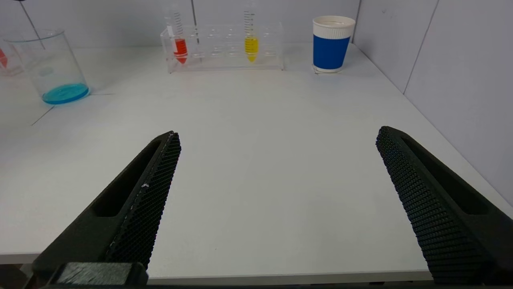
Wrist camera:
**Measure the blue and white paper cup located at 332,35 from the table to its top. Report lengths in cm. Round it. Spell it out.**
Nine centimetres.

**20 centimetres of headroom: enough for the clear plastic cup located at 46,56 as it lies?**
Yes.

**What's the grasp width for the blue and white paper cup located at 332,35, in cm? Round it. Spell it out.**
Six centimetres.

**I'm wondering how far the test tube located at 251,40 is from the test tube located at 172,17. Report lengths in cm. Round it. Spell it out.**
Twenty centimetres.

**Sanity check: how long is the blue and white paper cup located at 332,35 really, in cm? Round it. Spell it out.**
Eleven centimetres.

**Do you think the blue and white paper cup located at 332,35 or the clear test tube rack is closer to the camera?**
The blue and white paper cup.

